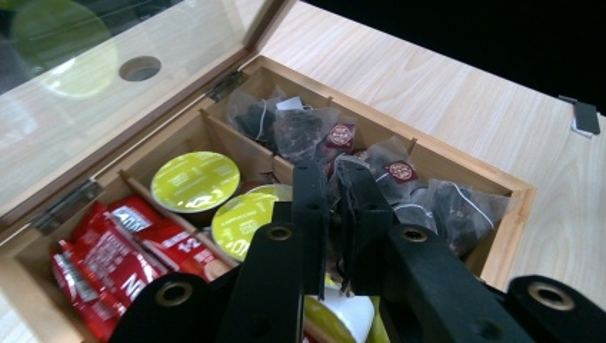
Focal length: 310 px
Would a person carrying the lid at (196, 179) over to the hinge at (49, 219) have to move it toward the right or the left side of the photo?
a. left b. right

a

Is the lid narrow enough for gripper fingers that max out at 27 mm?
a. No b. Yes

a

